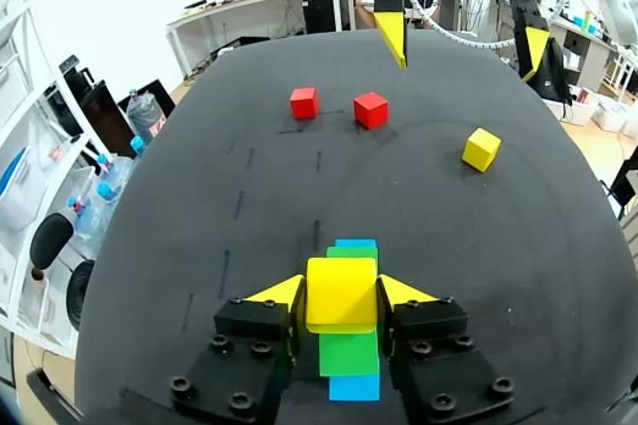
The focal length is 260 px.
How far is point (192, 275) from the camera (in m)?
0.204
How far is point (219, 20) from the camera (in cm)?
247.3
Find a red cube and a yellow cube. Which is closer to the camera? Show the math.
Red cube: pixel (370, 108), depth: about 28.9 cm
Yellow cube: pixel (341, 282), depth: about 10.3 cm
Comparison: 10.3 < 28.9
Closer: yellow cube
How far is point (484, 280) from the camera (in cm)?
18.0
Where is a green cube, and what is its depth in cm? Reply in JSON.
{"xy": [346, 355], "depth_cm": 11.0}
